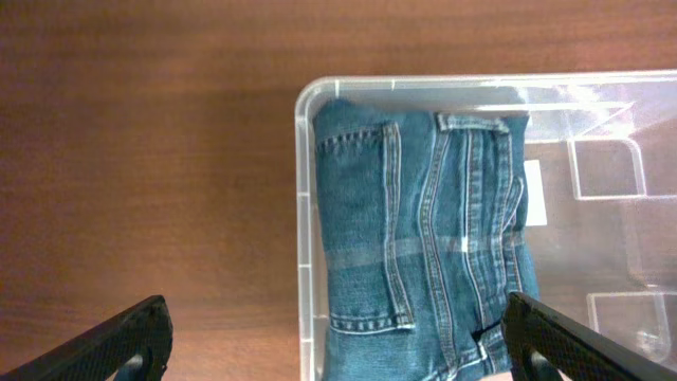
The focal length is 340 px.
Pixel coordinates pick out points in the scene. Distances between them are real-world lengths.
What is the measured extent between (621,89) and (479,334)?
0.23m

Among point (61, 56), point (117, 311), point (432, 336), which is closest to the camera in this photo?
point (432, 336)

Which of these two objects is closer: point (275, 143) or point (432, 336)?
point (432, 336)

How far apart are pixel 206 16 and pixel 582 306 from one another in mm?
554

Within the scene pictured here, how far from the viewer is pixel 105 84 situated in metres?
0.41

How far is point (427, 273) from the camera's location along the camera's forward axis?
265 mm

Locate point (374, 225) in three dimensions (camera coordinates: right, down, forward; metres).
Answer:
(0.024, 0.024, 0.241)

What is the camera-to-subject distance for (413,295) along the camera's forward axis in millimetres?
252

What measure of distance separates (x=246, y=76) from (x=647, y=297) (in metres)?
0.52

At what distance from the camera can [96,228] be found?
0.38 m

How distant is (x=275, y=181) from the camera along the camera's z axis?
39.2 centimetres

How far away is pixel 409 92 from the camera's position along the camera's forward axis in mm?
268

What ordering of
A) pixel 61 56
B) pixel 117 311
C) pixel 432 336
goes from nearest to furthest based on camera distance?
pixel 432 336, pixel 117 311, pixel 61 56

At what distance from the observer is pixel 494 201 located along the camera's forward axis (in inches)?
11.21

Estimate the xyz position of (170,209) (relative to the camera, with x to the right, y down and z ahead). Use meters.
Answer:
(-0.192, 0.020, 0.386)

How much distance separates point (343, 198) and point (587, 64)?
38.7cm

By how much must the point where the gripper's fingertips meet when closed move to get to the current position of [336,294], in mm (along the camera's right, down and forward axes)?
(-2, 36, 138)

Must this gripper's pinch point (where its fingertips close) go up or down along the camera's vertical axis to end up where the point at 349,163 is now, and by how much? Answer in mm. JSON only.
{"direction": "up", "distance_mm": 54}

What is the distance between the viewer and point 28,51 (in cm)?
41.2

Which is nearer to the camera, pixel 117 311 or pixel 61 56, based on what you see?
pixel 117 311

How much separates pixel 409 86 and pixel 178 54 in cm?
30.4

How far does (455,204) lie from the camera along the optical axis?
11.07 inches

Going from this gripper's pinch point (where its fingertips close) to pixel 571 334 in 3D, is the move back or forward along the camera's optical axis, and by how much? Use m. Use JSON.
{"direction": "back", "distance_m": 0.026}

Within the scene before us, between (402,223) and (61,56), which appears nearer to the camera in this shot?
(402,223)

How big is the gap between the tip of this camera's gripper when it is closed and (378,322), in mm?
149

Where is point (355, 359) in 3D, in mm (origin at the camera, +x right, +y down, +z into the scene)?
(10, 112, 229)

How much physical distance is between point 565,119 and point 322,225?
27.3cm
